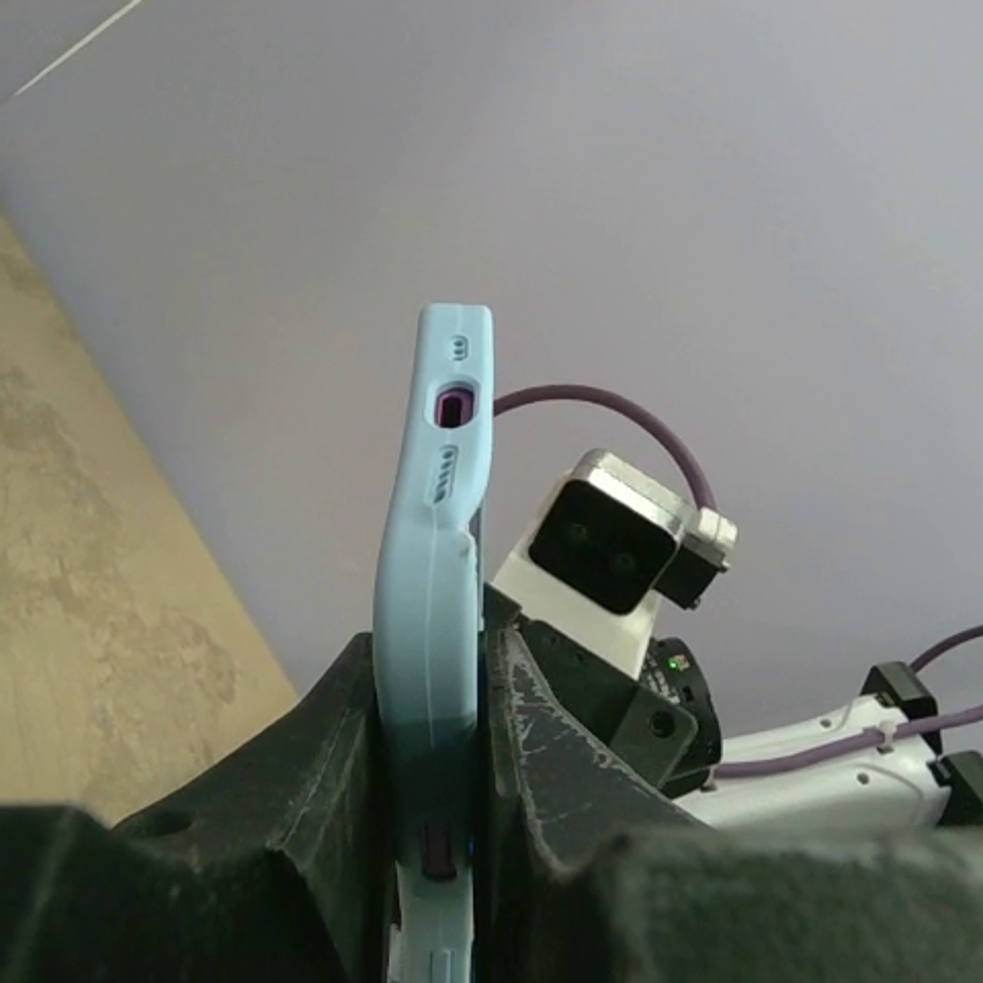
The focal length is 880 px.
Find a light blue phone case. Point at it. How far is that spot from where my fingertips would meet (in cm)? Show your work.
Where the fingertips would meet: pixel (444, 649), depth ~ 14.8 cm
Light blue phone case: pixel (431, 551), depth ~ 10.3 cm
Ahead = object depth - fingertip depth = 10.3 - 14.8 = -4.5 cm
Right of the fingertips ~ 0.1 cm
Down from the fingertips ~ -1.9 cm
Straight-line distance = sqrt(ahead**2 + right**2 + down**2) = sqrt((-4.5)**2 + 0.1**2 + (-1.9)**2) = 4.9 cm
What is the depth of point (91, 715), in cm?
50.1
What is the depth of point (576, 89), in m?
0.733
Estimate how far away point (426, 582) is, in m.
0.102
